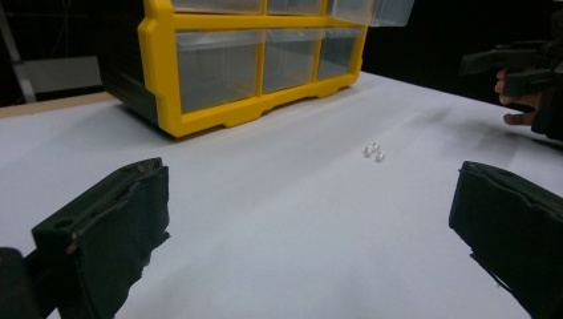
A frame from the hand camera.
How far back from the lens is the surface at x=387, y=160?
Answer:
I'd say 31.9 cm.
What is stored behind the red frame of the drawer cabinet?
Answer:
The cabinet's frame is yellow, not red, and it holds clear plastic drawers.
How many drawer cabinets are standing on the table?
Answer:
There is one drawer cabinet on the table.
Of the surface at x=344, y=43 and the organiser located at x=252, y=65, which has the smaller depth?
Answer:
Looks like the organiser located at x=252, y=65.
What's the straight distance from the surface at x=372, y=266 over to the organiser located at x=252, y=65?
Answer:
Around 26.5 cm, point to point.
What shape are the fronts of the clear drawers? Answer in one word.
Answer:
Rectangular
